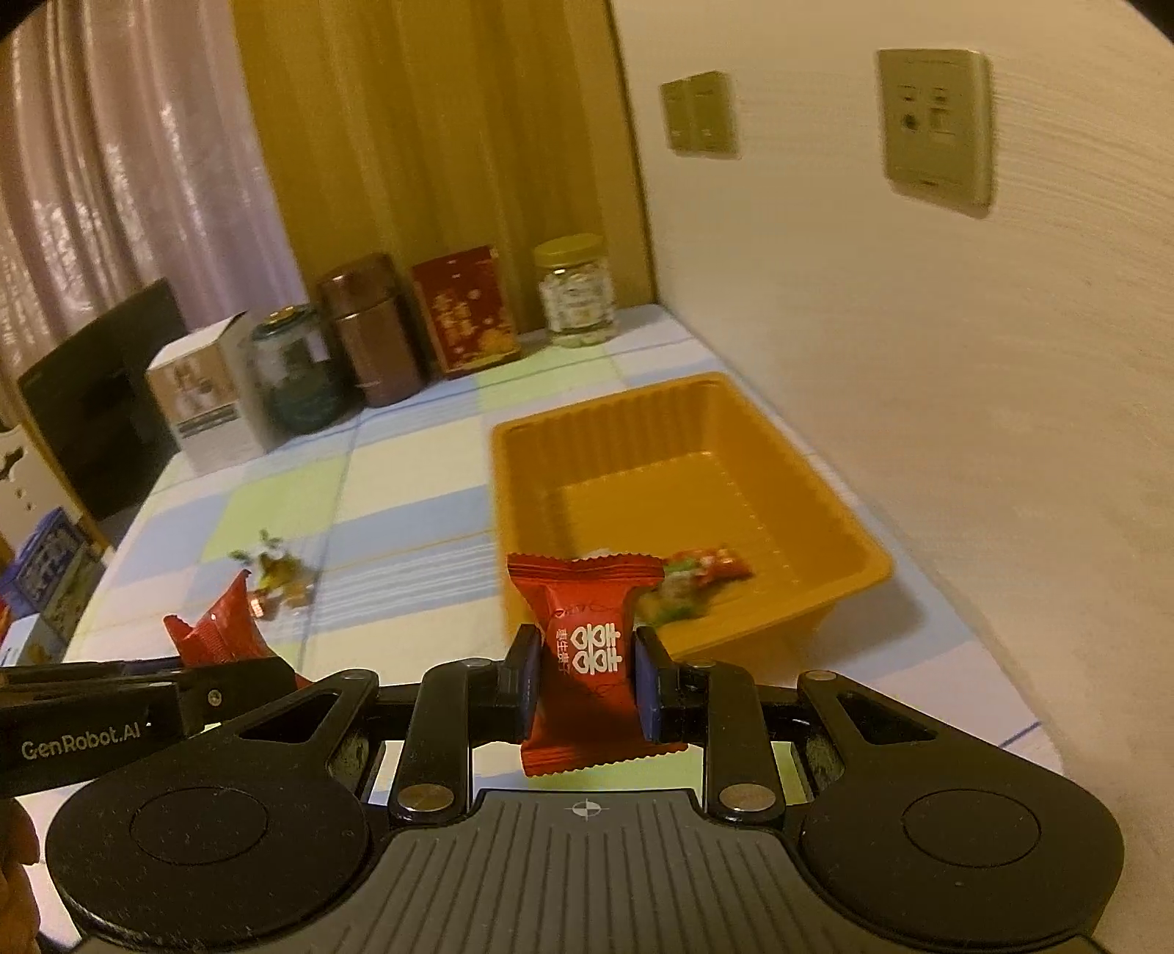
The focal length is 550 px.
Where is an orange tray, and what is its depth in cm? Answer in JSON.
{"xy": [666, 468], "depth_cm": 48.2}
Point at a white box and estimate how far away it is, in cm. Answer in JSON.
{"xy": [202, 379], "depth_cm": 58.6}
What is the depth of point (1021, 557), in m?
0.237
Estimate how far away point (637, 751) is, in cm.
12.3
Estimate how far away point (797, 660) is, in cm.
31.0
